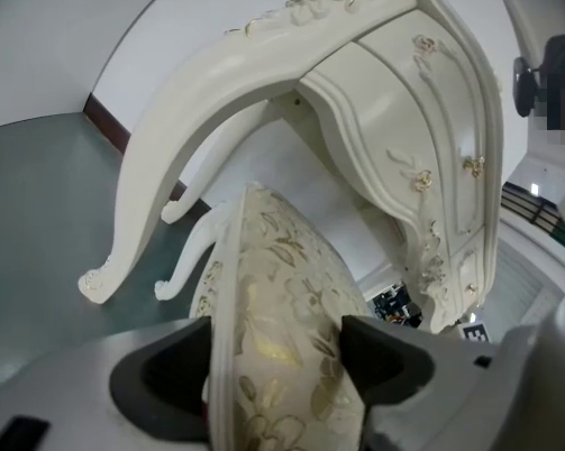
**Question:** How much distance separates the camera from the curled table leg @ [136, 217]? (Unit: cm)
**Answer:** Roughly 17.1 centimeters from the viewpoint.

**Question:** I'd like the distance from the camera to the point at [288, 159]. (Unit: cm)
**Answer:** It's 58.4 centimeters away.

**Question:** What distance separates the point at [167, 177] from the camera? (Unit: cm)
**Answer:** 15.9 centimeters.

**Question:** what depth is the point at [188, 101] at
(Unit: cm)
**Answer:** Estimated at 11.7 centimeters.

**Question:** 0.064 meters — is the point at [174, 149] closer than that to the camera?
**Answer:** No

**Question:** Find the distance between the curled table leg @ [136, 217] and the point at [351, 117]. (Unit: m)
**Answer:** About 0.258 meters, straight-line.

